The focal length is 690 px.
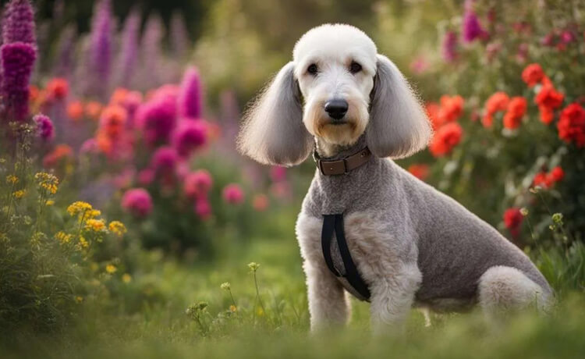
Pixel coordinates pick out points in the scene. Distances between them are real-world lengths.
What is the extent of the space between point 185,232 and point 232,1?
1039 cm

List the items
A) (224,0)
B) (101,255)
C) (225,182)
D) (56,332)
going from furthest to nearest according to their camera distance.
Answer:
(224,0), (225,182), (101,255), (56,332)

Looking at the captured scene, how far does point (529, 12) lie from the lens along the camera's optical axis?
5.44m

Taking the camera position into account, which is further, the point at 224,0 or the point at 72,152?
the point at 224,0

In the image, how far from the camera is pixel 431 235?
136 inches

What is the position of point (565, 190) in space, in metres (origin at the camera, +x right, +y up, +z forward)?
(1.92, -0.08, 4.82)

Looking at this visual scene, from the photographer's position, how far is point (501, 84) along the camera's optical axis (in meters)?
5.62

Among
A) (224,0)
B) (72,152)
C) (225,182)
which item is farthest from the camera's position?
(224,0)

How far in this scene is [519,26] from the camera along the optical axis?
552cm

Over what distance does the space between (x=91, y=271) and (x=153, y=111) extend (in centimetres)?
241

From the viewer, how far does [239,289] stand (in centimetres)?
535

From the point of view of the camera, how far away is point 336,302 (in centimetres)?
348

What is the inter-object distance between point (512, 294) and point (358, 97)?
1.19 meters

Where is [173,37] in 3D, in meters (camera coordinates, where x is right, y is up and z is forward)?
(-1.65, 1.96, 9.51)

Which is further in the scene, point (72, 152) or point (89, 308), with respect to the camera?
point (72, 152)

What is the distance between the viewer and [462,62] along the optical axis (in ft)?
21.4

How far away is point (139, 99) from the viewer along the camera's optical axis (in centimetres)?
660

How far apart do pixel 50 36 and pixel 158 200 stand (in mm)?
3030

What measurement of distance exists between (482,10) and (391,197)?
293 cm

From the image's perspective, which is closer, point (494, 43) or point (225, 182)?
point (494, 43)

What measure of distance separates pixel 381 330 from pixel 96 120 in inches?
176

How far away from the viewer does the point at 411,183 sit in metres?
3.51

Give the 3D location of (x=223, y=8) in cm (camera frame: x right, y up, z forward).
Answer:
(-167, 412, 1661)
